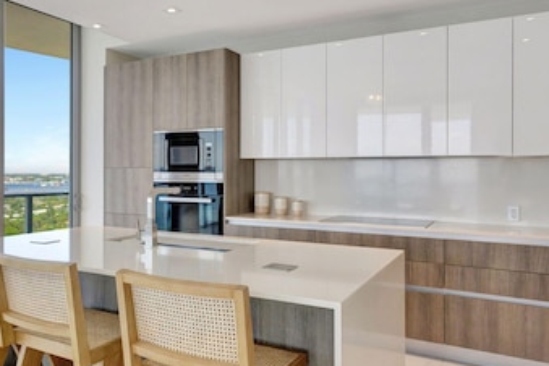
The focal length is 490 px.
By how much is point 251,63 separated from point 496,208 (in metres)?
2.25

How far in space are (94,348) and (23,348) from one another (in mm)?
433

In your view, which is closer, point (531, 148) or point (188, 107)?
point (531, 148)

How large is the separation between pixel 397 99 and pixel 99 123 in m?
2.94

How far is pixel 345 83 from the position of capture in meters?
4.06

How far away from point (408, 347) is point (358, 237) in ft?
2.70

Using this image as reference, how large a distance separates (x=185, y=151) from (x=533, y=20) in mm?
2798

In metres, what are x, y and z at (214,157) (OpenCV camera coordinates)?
(-0.54, -0.23, 4.31)

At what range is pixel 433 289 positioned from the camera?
3.60 m

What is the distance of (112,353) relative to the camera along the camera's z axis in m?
1.78

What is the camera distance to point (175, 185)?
4.49 m

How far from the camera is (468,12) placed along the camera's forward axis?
3.96 m

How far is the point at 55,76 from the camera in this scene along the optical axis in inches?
184

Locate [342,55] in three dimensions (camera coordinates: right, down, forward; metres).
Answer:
(0.53, -1.04, 4.05)

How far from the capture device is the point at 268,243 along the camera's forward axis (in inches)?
103

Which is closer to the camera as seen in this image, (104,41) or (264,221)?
(264,221)

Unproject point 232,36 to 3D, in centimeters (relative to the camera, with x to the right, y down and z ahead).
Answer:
(-41, -140, 459)

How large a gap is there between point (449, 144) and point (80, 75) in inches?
142

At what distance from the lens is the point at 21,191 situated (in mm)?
4259

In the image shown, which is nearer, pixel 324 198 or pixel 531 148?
pixel 531 148

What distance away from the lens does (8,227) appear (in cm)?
410
